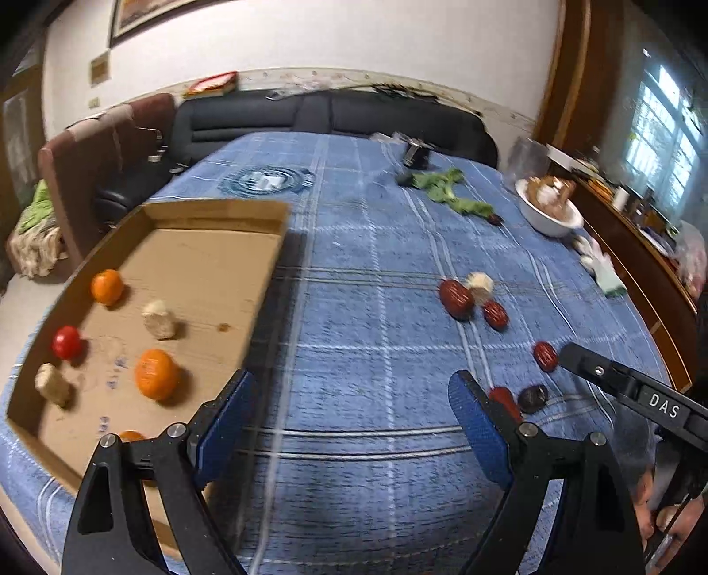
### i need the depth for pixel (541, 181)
I'd say 36.5 cm.

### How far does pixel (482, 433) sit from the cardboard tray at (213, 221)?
31.9 cm or so.

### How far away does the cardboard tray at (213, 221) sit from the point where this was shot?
Depth: 27.9 cm.

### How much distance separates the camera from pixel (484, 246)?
The camera is 33.3 cm from pixel (484, 246).

